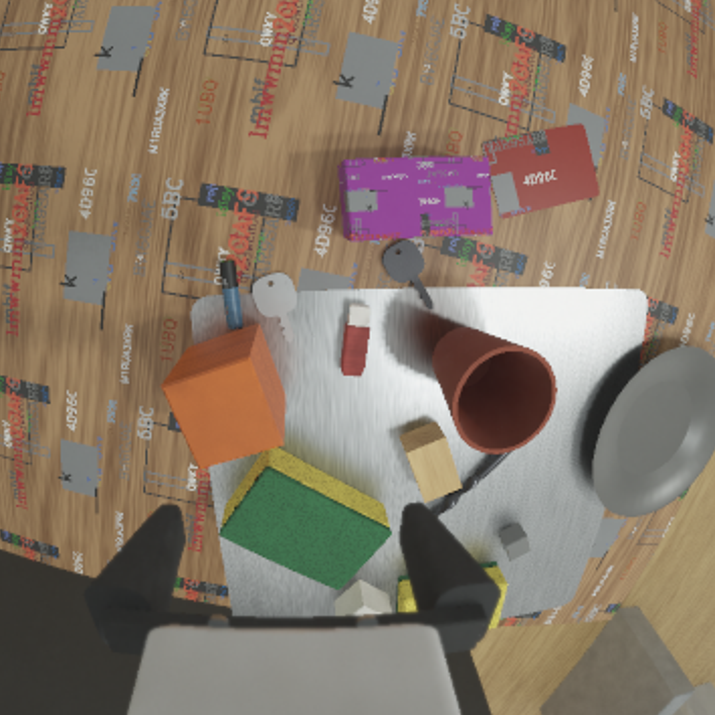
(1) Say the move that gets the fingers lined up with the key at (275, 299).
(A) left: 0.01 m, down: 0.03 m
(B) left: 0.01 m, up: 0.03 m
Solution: B
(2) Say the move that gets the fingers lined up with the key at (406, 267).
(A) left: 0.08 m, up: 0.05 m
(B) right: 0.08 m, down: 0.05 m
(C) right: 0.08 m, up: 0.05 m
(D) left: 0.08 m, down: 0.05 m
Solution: C
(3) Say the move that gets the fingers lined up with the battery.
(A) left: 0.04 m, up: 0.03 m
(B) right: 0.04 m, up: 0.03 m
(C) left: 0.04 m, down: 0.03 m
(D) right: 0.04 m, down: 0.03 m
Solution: A
